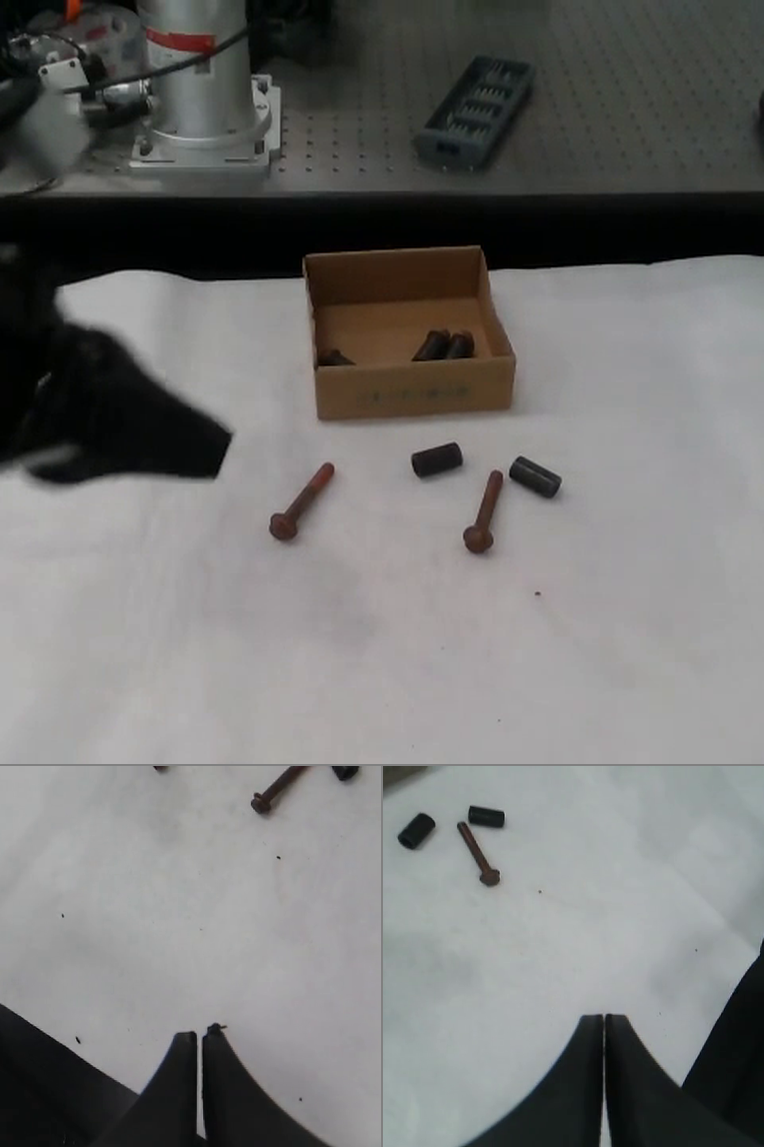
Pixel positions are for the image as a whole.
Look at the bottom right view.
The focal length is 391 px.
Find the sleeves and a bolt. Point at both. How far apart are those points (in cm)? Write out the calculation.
Sleeves: pixel (416, 829), depth ≈ 36.2 cm
Bolt: pixel (478, 854), depth ≈ 38.6 cm
Offset across the image ≈ 5.1 cm
Depth offset = 38.6 - 36.2 = 2.4 cm
Total distance = √(offset across the image² + depth offset²) = √(5.1² + 2.4²) = 5.6 cm
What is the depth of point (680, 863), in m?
0.522
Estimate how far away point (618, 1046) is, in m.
0.095
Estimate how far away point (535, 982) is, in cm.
37.8
